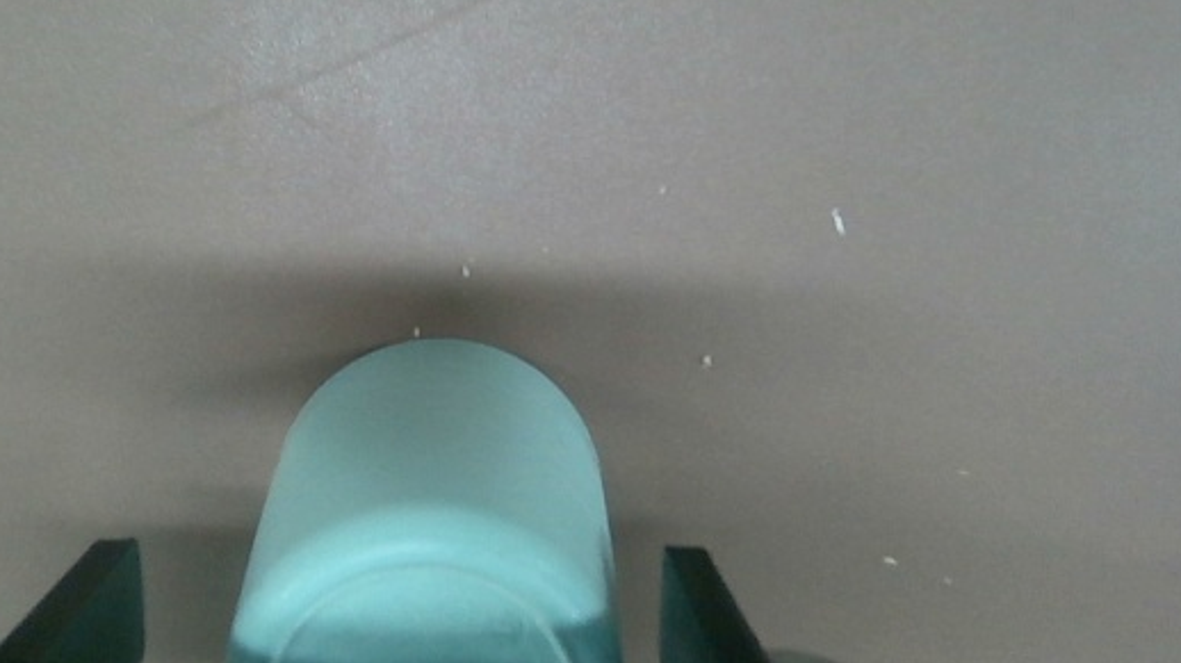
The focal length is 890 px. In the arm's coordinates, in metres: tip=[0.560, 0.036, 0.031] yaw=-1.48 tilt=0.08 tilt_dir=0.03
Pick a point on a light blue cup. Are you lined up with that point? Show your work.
Light blue cup: at (425, 641)
Going straight down, the gripper lands at: (410, 568)
Offset right in the image ≈ 0.004 m
Offset up in the image ≈ 0.009 m, after correcting for the viewing angle (in raw pixels, the point is below the landing spot)
Image right, in the arm's axes = (cos(yaw), sin(yaw)) = (cos(-1.48), sin(-1.48)) = (0.091, -0.996)
Image up, in the arm's axes = (-sin(yaw), cos(yaw)) = (0.996, 0.091)
Move = offset right × image right + offset up × image up = 0.004 × (0.091, -0.996) + 0.009 × (0.996, 0.091) = (0.009, -0.003) m
Goal = tip + move = (0.560, 0.036) + (0.009, -0.003) = (0.569, 0.033) m
Length of the move = √(0.009² + (-0.003)²) = 0.009 m
Lined up (within 0.02 m)? 0.009 < 0.02, so yes
